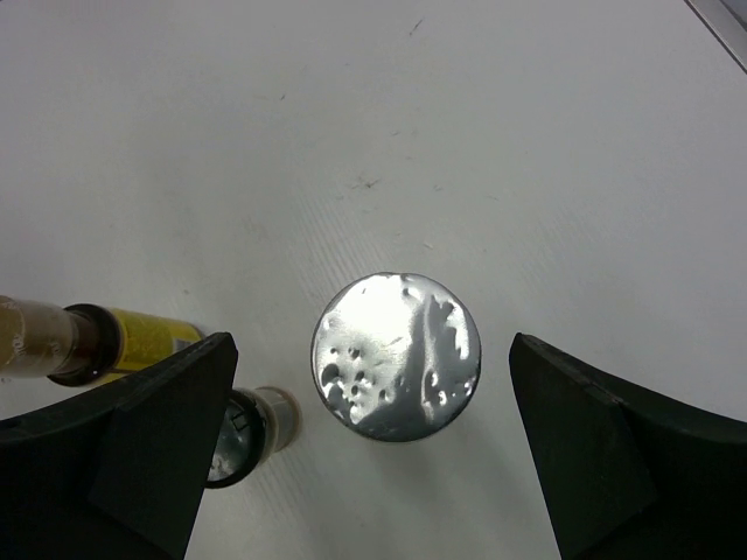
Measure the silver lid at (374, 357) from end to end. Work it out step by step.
Physical size ≈ 5.5 cm
Endpoints: (312, 357), (480, 357)
Size in pixels = 480 − 312 = 168 px
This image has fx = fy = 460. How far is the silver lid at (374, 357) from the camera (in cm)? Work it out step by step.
Depth = focal length × physical size ÷ size in pixels = 460 × 5.5 ÷ 168 = 15.1 cm
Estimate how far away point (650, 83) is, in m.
0.33
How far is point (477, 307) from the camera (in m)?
0.30
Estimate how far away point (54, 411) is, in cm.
8.5
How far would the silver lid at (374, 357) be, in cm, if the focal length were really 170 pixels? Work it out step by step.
Depth = focal length × physical size ÷ size in pixels = 170 × 5.5 ÷ 168 = 5.6 cm
